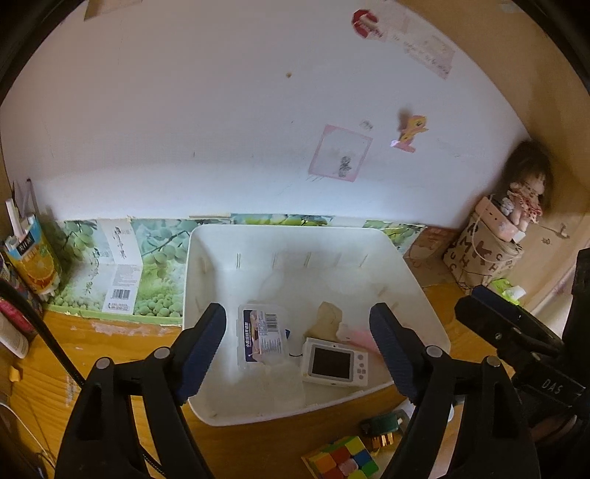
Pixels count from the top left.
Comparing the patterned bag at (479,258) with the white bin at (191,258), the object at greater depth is the patterned bag.
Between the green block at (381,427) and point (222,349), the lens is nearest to the green block at (381,427).
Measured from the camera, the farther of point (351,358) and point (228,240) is point (228,240).
